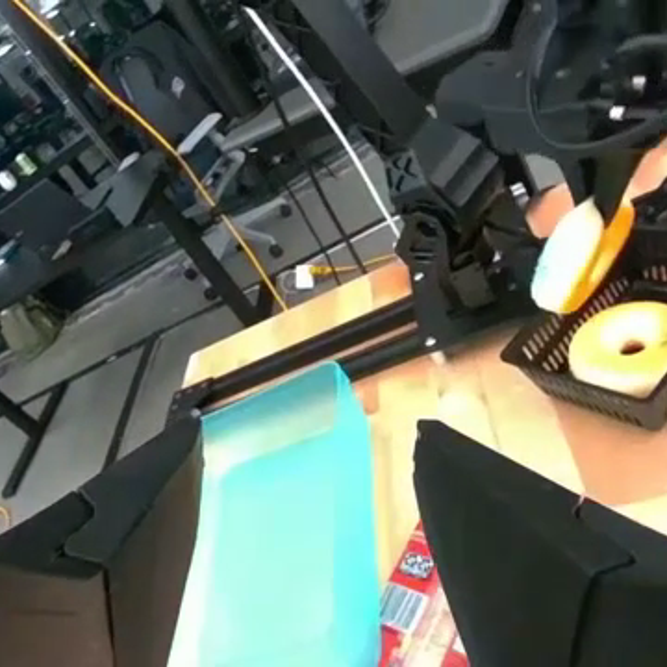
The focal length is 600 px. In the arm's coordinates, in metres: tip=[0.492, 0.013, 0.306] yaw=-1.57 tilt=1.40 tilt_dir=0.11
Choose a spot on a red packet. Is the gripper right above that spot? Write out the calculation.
Red packet: pixel (419, 632)
Spot straight below the gripper: below the picture
Error right in the picture ≈ -0.072 m
Error up in the picture ≈ 0.141 m
Picture right, in the arm's axes = (cos(yaw), sin(yaw)) = (cos(-1.57), sin(-1.57)) = (0.001, -1.000)
Picture up, in the arm's axes = (-sin(yaw), cos(yaw)) = (1.000, 0.001)
Move = error right * picture right + error up * picture up = -0.072 * (0.001, -1.000) + 0.141 * (1.000, 0.001) = (0.141, 0.072) m
New position = tip + move = (0.492, 0.013) + (0.141, 0.072) = (0.633, 0.085) m
Distance to move = sqrt(0.141^2 + 0.072^2) = 0.158 m
Lined up (within 0.02 m)? 0.158 >= 0.02, so no
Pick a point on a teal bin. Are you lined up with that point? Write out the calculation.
Teal bin: pixel (284, 580)
Spot straight below the gripper: below the picture
Error right in the picture ≈ -0.173 m
Error up in the picture ≈ 0.225 m
Picture right, in the arm's axes = (cos(yaw), sin(yaw)) = (cos(-1.57), sin(-1.57)) = (0.001, -1.000)
Picture up, in the arm's axes = (-sin(yaw), cos(yaw)) = (1.000, 0.001)
Move = error right * picture right + error up * picture up = -0.173 * (0.001, -1.000) + 0.225 * (1.000, 0.001) = (0.225, 0.173) m
New position = tip + move = (0.492, 0.013) + (0.225, 0.173) = (0.717, 0.186) m
Distance to move = sqrt(0.225^2 + 0.173^2) = 0.284 m
Lined up (within 0.02 m)? 0.284 >= 0.02, so no
